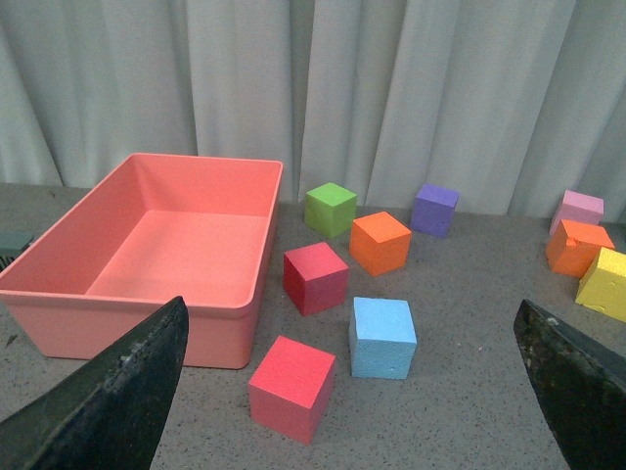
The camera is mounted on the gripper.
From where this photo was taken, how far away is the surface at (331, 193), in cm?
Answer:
64.1 centimeters
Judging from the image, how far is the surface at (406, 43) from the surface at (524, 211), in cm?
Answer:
38.8 centimeters
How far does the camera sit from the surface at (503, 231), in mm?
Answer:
687 millimeters
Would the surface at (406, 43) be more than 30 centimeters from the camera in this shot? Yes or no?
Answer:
yes
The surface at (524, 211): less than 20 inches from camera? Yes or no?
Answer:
no
